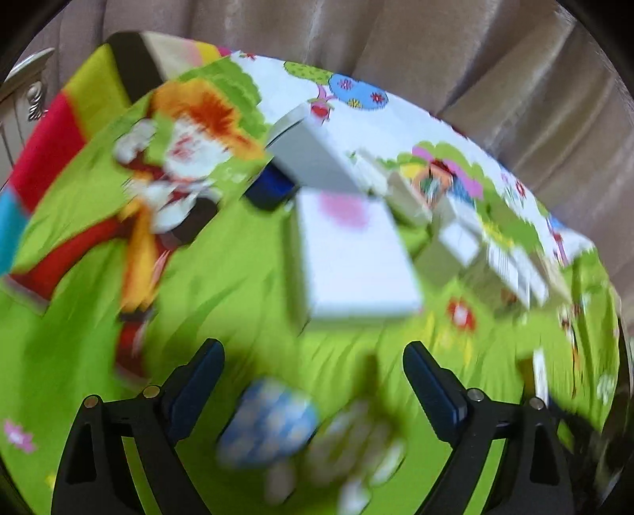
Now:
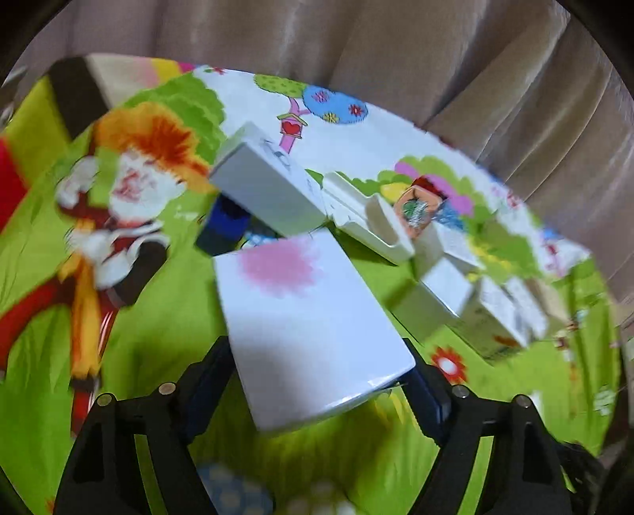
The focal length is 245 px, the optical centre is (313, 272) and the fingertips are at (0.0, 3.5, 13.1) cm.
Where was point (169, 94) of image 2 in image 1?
[213, 74]
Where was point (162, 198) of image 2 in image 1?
[211, 161]
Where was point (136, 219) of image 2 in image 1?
[190, 176]
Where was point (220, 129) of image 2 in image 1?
[257, 108]
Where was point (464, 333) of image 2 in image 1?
[473, 286]
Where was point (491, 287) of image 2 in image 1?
[497, 251]
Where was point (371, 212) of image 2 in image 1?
[395, 185]
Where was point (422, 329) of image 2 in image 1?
[438, 279]
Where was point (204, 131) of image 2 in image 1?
[244, 109]
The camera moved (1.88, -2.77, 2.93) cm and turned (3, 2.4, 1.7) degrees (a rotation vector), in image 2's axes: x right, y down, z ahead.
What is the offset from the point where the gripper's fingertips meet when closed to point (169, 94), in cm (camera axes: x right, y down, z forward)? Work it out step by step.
Same point in image 1: (213, 74)
Lens distortion: too large to triangulate
Estimated depth: about 16.2 cm
Right of the camera: about -14.3 cm
Down from the camera: about -17.7 cm
From the fingertips = (right, down, depth) - fingertips = (-14.3, -17.7, 16.2) - (0.0, 3.5, 13.1) = (-14.3, -21.2, 3.1) cm
Between the fingers? no
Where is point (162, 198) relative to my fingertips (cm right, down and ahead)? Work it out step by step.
Same point in image 1: (211, 161)
Lens distortion: too large to triangulate
Estimated depth: about 16.5 cm
Right of the camera: about -12.3 cm
Down from the camera: about -6.1 cm
From the fingertips = (right, down, depth) - fingertips = (-12.3, -6.1, 16.5) - (0.0, 3.5, 13.1) = (-12.3, -9.6, 3.4) cm
Between the fingers? no
